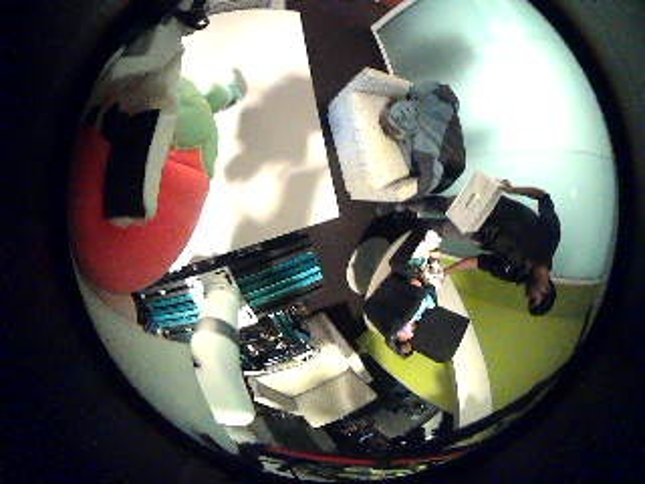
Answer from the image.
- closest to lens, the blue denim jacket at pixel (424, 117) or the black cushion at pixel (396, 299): The black cushion
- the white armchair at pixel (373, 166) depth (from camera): 891 millimeters
